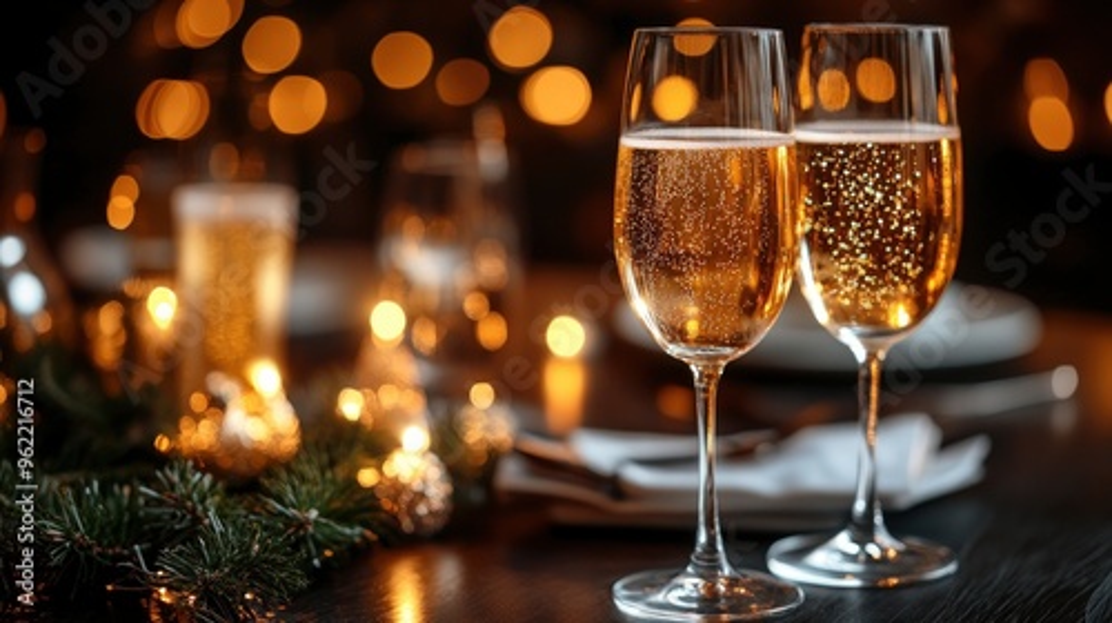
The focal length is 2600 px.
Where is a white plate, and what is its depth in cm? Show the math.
Pixel: (921, 350)
Opposite edges: (623, 337), (1041, 328)
Size in the image = sqrt((1041 - 623)^2 + (337 - 328)^2) = 418 px
Real size ≈ 23.0 cm
Depth = focal length * real size / size in the image = 2600 * 23.0 / 418 = 143.1 cm
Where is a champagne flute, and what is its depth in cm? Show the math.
Pixel: (875, 248)
Opposite edges: (861, 586), (884, 25)
Size in the image = sqrt((884 - 861)^2 + (586 - 25)^2) = 561 px
Real size ≈ 23.3 cm
Depth = focal length * real size / size in the image = 2600 * 23.3 / 561 = 108.0 cm
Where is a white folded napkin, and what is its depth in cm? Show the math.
Pixel: (755, 477)
Opposite edges: (497, 486), (981, 463)
Size in the image = sqrt((981 - 497)^2 + (486 - 463)^2) = 485 px
Real size ≈ 22.1 cm
Depth = focal length * real size / size in the image = 2600 * 22.1 / 485 = 118.5 cm
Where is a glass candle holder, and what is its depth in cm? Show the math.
Pixel: (234, 323)
Opposite edges: (232, 183), (234, 475)
Size in the image = sqrt((234 - 232)^2 + (475 - 183)^2) = 292 px
Real size ≈ 16.0 cm
Depth = focal length * real size / size in the image = 2600 * 16.0 / 292 = 142.5 cm
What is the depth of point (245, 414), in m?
1.173
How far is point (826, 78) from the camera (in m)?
1.084
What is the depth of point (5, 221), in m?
1.301
